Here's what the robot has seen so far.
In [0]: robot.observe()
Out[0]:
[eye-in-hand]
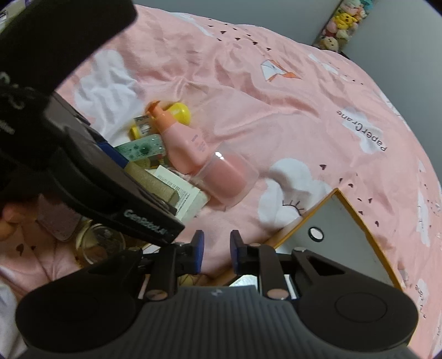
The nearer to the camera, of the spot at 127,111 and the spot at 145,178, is the spot at 145,178.
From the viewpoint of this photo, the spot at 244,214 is 25.7 centimetres away.
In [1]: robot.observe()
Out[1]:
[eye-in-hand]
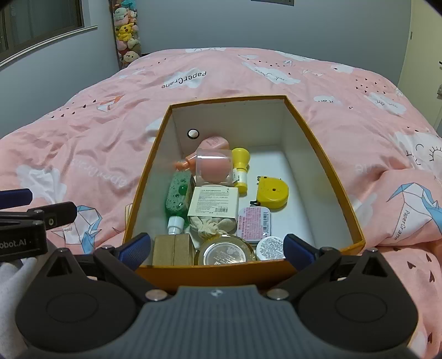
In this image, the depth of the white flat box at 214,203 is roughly 29.7 centimetres.
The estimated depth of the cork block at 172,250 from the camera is 22.4 centimetres.
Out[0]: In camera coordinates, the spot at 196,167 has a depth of 25.6 centimetres.
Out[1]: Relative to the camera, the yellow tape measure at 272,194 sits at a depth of 30.9 centimetres.
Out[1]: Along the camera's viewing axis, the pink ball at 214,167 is 32.5 centimetres out.
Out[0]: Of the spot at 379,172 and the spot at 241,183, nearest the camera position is the spot at 241,183.
